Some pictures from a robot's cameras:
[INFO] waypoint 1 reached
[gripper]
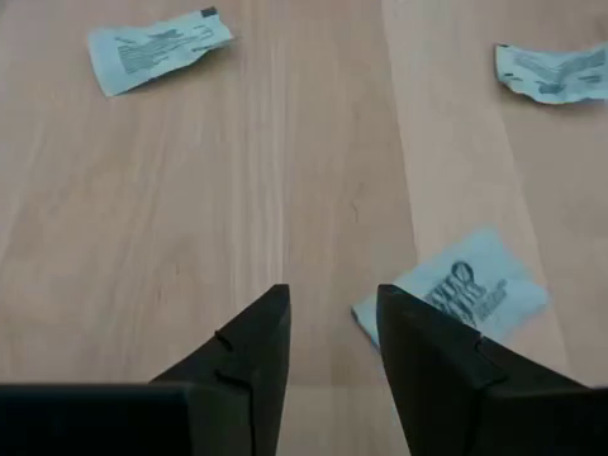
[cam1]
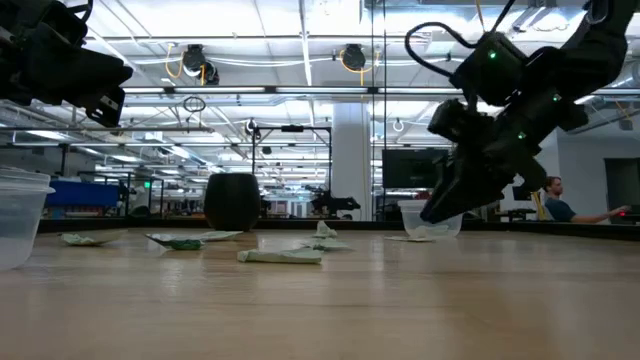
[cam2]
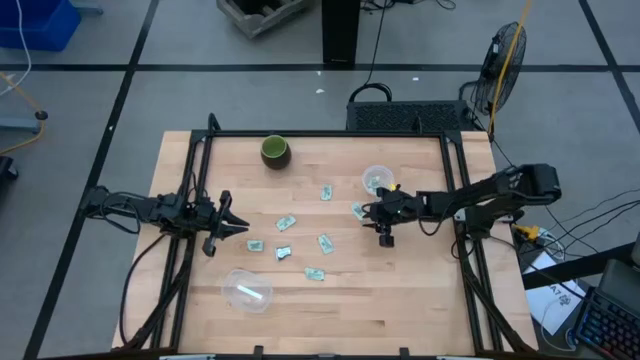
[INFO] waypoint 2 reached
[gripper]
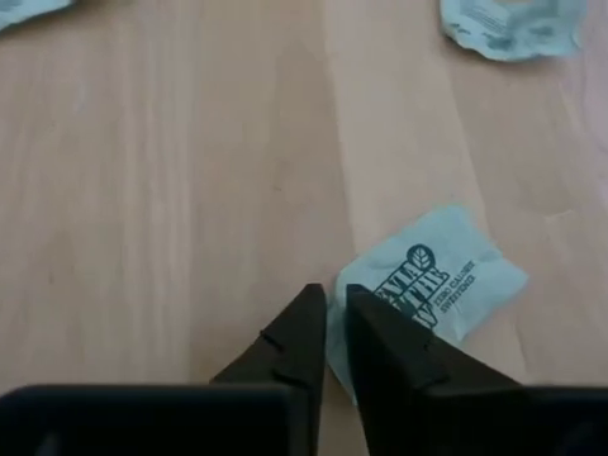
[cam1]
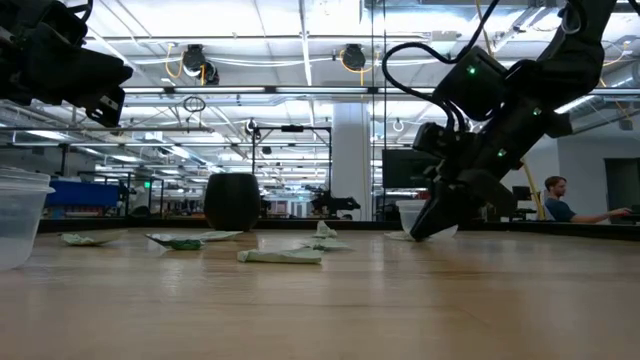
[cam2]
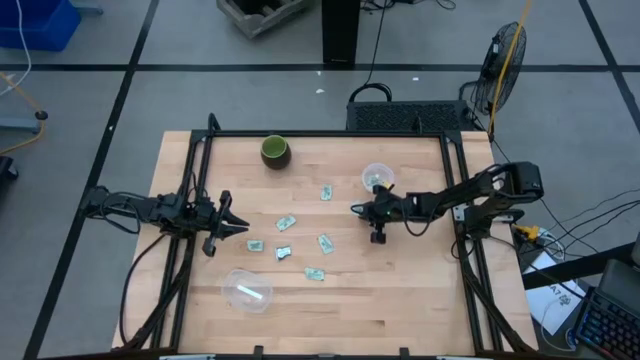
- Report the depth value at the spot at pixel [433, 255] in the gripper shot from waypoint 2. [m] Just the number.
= 0.120
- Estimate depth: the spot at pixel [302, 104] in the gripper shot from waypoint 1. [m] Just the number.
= 0.174
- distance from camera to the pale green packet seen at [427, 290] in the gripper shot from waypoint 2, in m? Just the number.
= 0.115
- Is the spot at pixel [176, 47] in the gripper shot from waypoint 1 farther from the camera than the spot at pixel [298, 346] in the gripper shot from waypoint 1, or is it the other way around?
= spot at pixel [176, 47] in the gripper shot from waypoint 1
